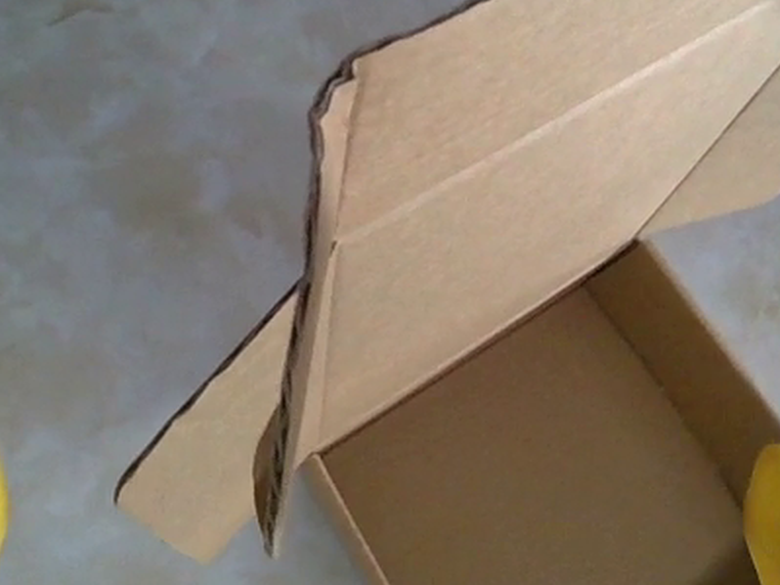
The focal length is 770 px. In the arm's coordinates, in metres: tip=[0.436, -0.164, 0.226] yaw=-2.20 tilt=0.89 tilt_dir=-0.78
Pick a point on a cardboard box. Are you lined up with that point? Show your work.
Cardboard box: pixel (524, 429)
Where the gripper would land if lowered vertically: (276, 521)
Offset right in the picture ~ 0.098 m
Offset up in the picture ~ 0.035 m
Picture right, in the arm's axes = (cos(yaw), sin(yaw)) = (cos(-2.20), sin(-2.20)) = (-0.589, -0.808)
Picture up, in the arm's axes = (-sin(yaw), cos(yaw)) = (0.808, -0.589)
Move = offset right * picture right + offset up * picture up = 0.098 * (-0.589, -0.808) + 0.035 * (0.808, -0.589) = (-0.029, -0.100) m
Target = tip + move = (0.436, -0.164) + (-0.029, -0.100) = (0.407, -0.264) m
Distance to move = sqrt((-0.029)**2 + (-0.100)**2) = 0.104 m
Lined up (within 0.02 m)? 0.104 >= 0.02, so no
